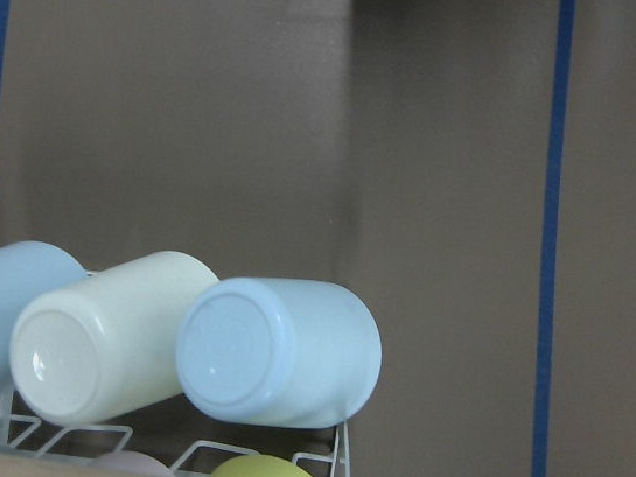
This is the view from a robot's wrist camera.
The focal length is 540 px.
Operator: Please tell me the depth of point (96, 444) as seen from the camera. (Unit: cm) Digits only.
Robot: 37.0
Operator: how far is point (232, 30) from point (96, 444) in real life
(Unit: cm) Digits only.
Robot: 30.3
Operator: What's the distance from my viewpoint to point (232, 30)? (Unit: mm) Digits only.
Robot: 379
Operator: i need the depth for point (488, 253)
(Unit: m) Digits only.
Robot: 0.374
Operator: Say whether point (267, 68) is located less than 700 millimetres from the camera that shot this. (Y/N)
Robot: Y.
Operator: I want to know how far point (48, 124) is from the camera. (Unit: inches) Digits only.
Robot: 14.9
